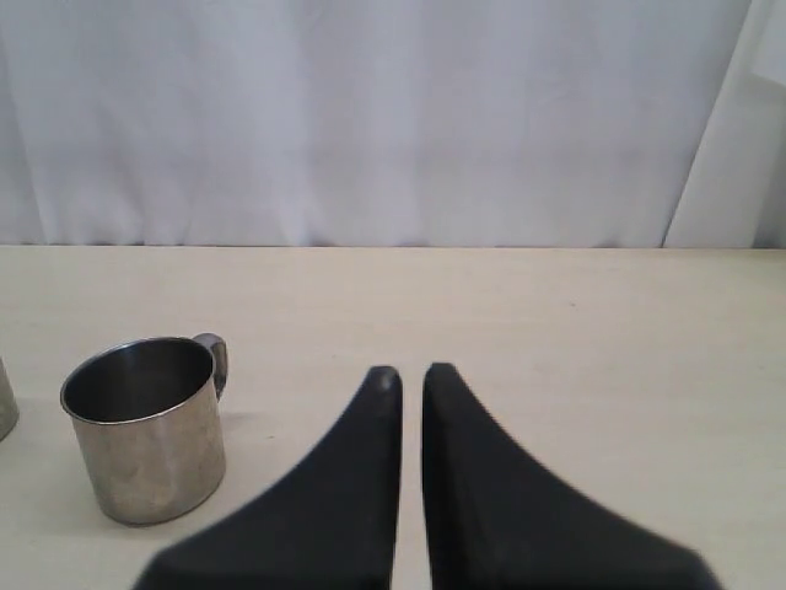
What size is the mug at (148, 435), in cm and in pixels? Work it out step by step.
Real size ≈ 11.0 cm
Opposite edges: (140, 340), (157, 521)
Apparent size = √((157 − 140)² + (521 − 340)²) = 182 px
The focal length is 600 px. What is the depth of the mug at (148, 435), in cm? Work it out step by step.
Depth = focal length × real size / apparent size = 600 × 11.0 / 182 = 36.3 cm
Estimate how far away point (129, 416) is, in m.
0.398
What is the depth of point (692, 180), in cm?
69.1
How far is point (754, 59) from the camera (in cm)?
62.5
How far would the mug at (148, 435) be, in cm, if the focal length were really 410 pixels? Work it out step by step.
Depth = focal length × real size / apparent size = 410 × 11.0 / 182 = 24.8 cm
